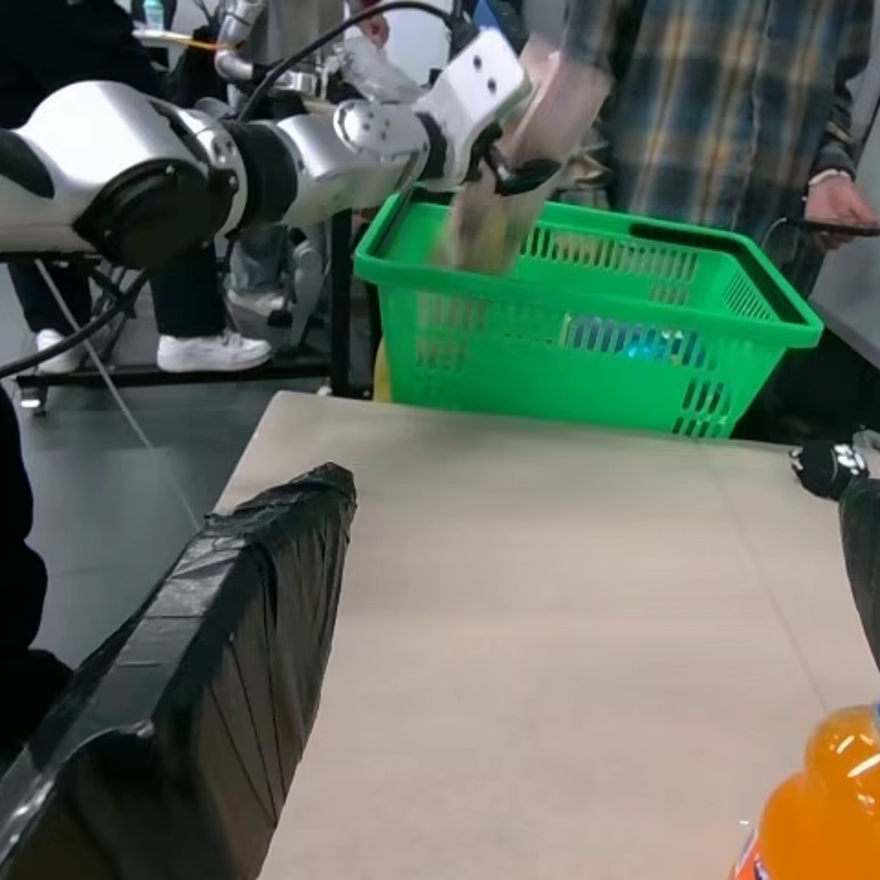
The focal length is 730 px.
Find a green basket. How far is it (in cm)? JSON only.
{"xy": [626, 321], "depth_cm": 60.3}
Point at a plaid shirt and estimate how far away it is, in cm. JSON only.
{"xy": [726, 110], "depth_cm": 92.8}
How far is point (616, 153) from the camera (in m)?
0.960
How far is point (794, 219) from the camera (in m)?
1.012
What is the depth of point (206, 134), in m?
0.355
